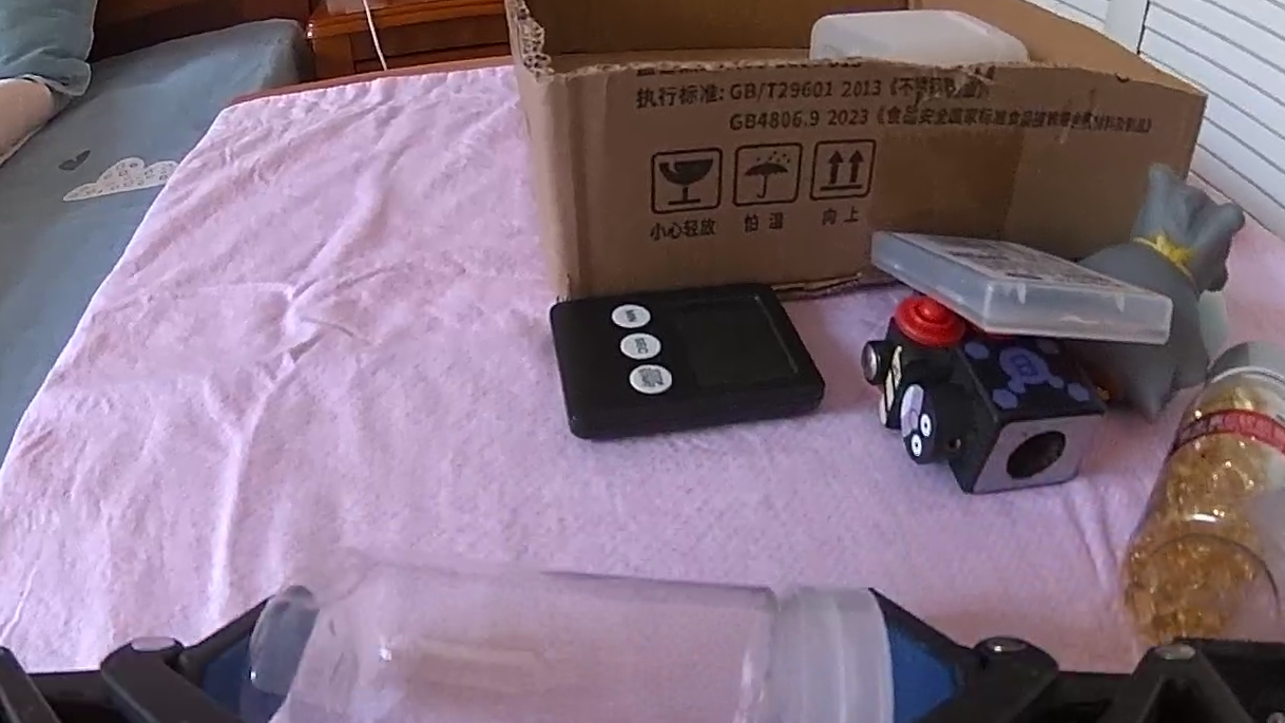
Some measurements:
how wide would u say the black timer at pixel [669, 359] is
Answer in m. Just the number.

0.067

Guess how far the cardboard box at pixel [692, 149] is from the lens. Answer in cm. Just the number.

20.4

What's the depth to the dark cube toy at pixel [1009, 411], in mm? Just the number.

163

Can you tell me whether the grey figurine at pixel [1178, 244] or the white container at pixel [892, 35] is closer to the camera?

grey figurine

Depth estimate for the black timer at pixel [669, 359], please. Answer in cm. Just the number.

20.9

